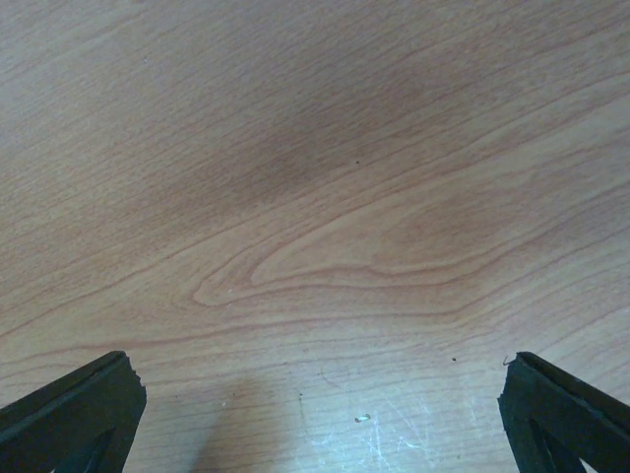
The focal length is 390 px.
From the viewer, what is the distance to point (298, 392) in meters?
0.15

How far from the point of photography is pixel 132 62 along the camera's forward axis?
15.2 cm

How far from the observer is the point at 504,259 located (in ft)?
0.43

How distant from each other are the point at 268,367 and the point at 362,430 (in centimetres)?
4.3

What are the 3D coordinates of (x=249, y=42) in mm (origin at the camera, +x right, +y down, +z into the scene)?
(-24, -71, 141)

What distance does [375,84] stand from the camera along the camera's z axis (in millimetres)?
133

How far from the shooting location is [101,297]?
16.7 cm

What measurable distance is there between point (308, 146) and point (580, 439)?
112mm

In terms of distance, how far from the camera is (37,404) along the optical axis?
6.4 cm

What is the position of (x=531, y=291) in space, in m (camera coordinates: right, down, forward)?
(0.073, 0.019, 0.129)

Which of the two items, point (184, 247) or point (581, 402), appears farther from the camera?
point (184, 247)

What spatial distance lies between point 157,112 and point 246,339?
9.7 cm

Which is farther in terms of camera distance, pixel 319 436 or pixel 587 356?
pixel 319 436

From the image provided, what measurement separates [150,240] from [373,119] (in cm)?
10.1

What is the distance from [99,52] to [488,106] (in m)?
0.15

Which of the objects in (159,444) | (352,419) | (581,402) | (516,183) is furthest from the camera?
(159,444)

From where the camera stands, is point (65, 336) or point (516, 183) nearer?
point (516, 183)

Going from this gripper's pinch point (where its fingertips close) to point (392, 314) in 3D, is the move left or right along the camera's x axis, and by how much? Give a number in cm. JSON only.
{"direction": "right", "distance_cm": 2.7}

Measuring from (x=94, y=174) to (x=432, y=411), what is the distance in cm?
16.5

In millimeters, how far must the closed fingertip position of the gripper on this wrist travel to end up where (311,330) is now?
52

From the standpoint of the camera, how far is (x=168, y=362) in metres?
0.16

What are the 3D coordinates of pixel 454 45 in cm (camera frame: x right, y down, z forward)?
(4.6, -6.3, 12.7)

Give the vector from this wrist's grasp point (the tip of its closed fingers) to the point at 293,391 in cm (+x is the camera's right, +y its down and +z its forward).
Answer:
(-1.0, 2.7, 5.6)

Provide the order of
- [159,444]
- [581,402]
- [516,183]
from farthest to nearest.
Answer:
1. [159,444]
2. [516,183]
3. [581,402]

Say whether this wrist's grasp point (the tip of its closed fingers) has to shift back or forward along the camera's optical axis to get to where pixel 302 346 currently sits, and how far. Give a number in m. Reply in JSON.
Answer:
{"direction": "forward", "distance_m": 0.053}

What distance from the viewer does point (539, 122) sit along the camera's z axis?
0.12m

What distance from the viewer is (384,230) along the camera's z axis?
0.14 meters
